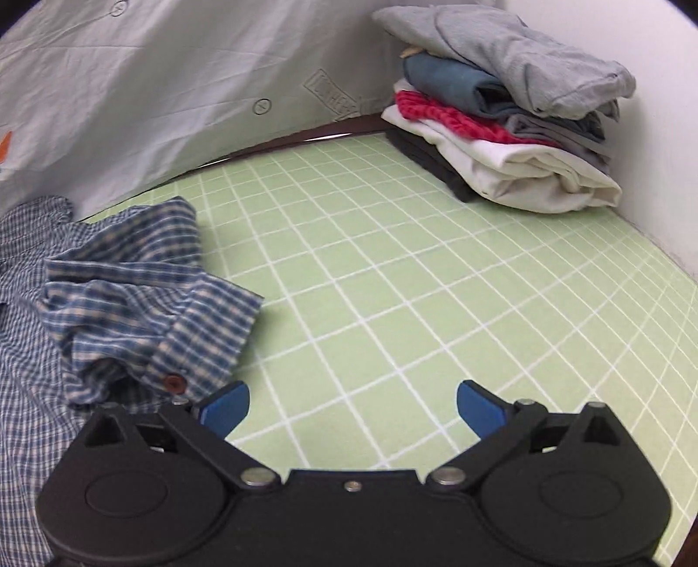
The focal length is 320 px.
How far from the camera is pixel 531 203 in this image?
0.336m

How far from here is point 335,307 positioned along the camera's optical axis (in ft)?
0.795

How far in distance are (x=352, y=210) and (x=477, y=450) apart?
0.311m

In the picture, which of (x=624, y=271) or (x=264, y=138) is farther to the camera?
(x=264, y=138)

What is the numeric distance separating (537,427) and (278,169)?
0.450m

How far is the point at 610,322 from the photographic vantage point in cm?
23.2

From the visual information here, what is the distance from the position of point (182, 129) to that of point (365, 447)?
46.8cm

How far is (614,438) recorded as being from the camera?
60 mm

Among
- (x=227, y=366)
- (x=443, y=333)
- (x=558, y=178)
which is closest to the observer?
(x=227, y=366)

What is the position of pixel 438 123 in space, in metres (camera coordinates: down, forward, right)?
(-0.228, 0.359, 0.105)

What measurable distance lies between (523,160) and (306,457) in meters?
0.330

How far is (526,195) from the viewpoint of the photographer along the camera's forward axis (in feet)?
1.087

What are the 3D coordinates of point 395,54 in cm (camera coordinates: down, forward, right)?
(-42.9, 43.9, 7.0)

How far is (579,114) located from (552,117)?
0.071m

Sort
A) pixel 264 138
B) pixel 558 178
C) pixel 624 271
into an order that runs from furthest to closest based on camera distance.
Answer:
pixel 264 138, pixel 558 178, pixel 624 271

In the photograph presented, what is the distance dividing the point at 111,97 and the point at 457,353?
523 mm

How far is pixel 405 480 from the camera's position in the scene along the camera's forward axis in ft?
0.181

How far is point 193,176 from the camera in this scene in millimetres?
429

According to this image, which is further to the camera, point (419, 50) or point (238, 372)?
point (419, 50)

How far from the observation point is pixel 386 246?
0.972 feet

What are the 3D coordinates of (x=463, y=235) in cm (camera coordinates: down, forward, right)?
(-6.8, 31.5, 11.1)

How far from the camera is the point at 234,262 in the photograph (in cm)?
27.9

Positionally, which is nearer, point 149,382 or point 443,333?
point 149,382
